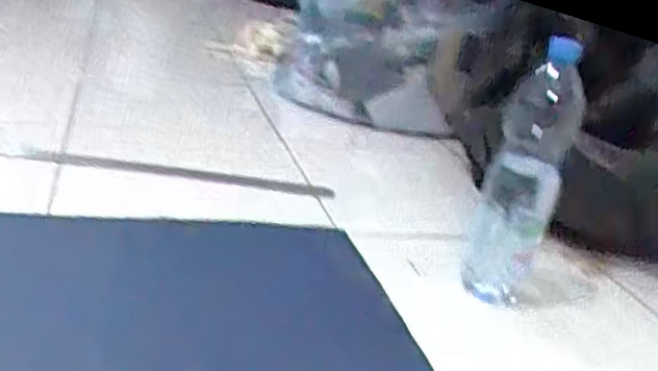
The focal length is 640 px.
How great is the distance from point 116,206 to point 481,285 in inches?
23.84

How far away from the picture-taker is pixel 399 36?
124.3cm

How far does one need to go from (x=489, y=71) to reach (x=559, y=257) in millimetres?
838

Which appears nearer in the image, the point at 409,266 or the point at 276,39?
the point at 409,266

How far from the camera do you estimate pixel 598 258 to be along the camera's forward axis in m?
1.030

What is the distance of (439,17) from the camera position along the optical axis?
1218 millimetres

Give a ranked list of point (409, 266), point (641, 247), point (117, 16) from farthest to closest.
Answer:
point (117, 16), point (641, 247), point (409, 266)

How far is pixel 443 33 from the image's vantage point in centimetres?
130.3

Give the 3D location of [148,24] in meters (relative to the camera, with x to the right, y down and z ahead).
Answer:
(-0.587, -0.522, 2.070)

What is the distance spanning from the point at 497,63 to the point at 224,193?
94.2 cm

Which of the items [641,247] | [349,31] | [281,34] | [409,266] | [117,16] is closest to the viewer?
[409,266]

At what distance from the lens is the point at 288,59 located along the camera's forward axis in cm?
175.1

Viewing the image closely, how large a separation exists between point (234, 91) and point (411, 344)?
947 millimetres

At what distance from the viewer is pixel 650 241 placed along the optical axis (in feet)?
3.329

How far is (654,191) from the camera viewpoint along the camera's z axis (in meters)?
0.976

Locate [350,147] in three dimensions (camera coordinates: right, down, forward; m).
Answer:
(0.051, -0.091, 1.533)

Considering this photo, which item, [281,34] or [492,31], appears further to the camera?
[281,34]

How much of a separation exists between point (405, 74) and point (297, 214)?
485mm

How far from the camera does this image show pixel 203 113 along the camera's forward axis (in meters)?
1.393

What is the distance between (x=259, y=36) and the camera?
5.828 feet

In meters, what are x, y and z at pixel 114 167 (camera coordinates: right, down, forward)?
(-0.343, -0.029, 1.017)

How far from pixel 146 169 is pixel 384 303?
0.478 m

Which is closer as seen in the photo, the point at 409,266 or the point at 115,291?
the point at 115,291
